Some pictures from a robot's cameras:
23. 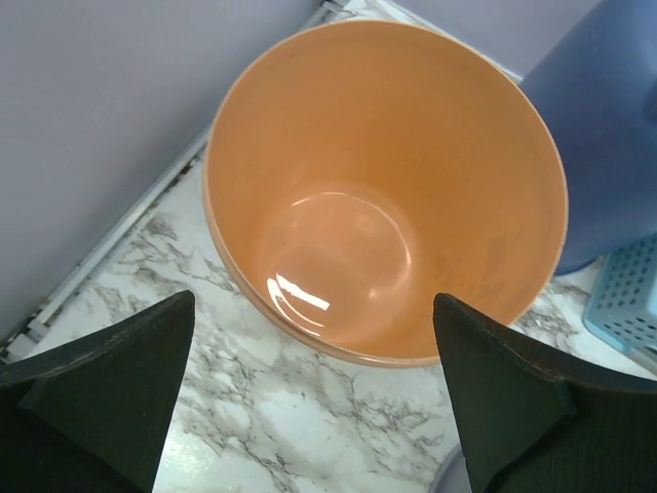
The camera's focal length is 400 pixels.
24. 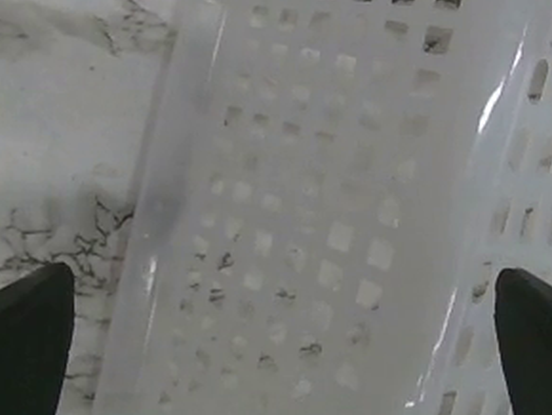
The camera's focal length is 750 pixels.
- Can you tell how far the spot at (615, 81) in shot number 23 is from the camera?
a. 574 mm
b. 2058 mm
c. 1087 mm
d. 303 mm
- d
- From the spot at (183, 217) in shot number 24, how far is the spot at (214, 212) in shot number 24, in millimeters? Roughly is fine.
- 15 mm.
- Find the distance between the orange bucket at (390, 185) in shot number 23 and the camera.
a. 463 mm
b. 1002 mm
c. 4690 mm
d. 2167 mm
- a
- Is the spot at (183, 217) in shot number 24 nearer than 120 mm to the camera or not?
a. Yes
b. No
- b
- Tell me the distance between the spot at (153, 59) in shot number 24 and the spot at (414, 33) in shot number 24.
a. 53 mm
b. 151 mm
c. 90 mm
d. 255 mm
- c
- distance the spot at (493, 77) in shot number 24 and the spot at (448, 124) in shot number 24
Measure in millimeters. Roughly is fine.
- 14 mm.
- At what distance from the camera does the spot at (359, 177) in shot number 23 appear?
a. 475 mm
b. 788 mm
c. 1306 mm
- a
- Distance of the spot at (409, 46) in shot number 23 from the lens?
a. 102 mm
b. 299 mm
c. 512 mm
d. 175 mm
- b
